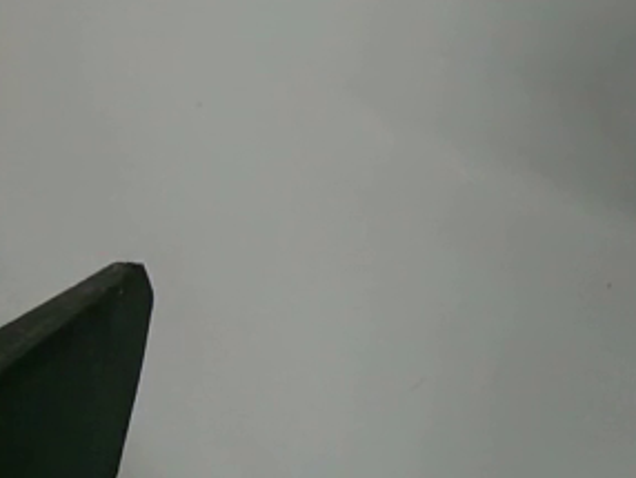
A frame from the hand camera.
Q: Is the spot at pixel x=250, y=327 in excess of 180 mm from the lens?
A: Yes
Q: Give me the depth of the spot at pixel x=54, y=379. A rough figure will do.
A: Approx. 116 mm
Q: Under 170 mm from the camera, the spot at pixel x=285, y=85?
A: No
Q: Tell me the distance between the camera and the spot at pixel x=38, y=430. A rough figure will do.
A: Approx. 112 mm
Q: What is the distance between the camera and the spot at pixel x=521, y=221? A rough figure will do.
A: Approx. 296 mm
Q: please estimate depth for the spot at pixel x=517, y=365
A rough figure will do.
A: Approx. 319 mm
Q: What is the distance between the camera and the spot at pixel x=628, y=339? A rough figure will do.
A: Approx. 282 mm
